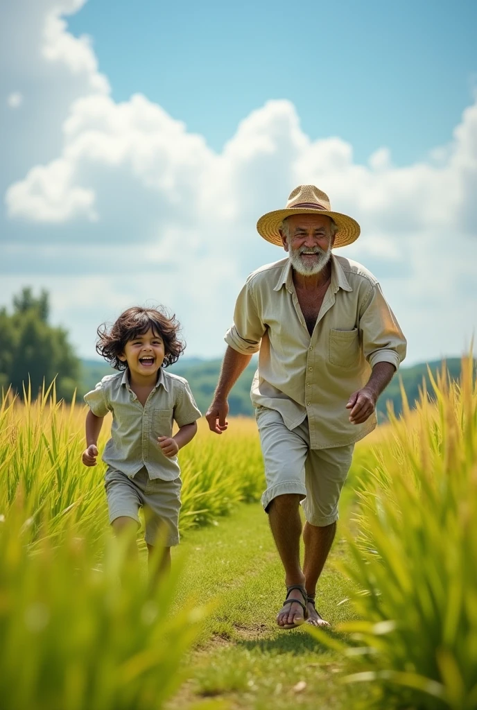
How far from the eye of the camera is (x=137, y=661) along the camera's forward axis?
2.18 metres

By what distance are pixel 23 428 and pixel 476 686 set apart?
4136mm

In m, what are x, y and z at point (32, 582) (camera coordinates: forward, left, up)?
(2.19, 0.55, -0.61)

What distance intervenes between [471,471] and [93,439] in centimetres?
282

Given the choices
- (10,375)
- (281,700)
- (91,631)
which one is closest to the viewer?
(91,631)

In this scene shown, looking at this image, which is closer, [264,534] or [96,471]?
[96,471]

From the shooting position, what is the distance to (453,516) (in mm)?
2768

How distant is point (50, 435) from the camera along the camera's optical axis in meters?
6.16

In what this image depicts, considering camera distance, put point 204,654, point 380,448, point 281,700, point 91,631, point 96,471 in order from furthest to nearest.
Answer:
point 96,471 → point 380,448 → point 204,654 → point 281,700 → point 91,631

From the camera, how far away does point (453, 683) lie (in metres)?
2.20

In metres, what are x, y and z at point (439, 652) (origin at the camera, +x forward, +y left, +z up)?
(2.44, -0.60, -0.89)

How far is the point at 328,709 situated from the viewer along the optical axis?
2.75 m

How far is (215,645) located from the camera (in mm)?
4457

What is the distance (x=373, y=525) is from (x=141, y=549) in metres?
4.65

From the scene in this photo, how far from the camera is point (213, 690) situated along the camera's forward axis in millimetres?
3086

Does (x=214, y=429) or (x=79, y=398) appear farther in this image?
(x=79, y=398)

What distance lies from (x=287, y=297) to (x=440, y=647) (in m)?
3.13

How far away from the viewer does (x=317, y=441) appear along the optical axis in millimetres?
5172

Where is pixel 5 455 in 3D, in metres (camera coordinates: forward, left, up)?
(5.32, 1.51, -0.65)

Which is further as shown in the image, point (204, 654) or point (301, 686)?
point (204, 654)

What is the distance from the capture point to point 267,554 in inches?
314

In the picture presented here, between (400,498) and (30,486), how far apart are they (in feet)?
10.3

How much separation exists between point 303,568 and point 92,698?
379 cm
